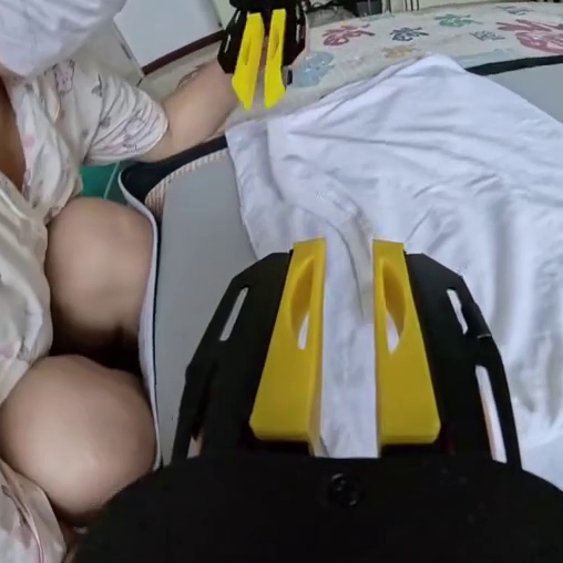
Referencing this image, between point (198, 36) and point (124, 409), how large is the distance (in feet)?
13.81

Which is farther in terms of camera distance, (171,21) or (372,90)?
(171,21)

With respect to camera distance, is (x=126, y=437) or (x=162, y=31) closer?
(x=126, y=437)

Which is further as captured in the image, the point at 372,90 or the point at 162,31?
the point at 162,31

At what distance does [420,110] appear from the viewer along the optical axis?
456 millimetres

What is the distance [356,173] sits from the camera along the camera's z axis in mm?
431

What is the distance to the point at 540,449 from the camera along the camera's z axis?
202 millimetres

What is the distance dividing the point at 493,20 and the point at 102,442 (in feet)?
4.71

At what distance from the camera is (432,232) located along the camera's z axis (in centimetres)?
34.6

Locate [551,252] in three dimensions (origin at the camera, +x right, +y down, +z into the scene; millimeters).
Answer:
(309, -29, 272)

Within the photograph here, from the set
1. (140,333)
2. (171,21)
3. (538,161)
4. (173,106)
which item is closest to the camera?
(538,161)

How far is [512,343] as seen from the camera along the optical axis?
0.836 ft

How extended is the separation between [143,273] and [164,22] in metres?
4.04

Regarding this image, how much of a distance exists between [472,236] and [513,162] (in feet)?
0.55

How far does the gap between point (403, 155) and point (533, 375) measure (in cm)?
34.5

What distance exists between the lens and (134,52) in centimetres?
317.9

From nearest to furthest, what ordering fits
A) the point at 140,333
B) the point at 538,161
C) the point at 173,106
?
the point at 538,161 → the point at 140,333 → the point at 173,106

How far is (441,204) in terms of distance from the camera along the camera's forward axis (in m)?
0.36

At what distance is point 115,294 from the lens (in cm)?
48.1

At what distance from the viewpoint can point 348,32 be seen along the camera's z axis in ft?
2.63

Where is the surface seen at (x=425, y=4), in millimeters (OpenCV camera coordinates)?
(1370, -2950, 2268)

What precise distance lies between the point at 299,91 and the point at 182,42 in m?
3.73

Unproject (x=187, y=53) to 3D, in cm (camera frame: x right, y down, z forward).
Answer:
(-132.6, -277.4, 328.4)
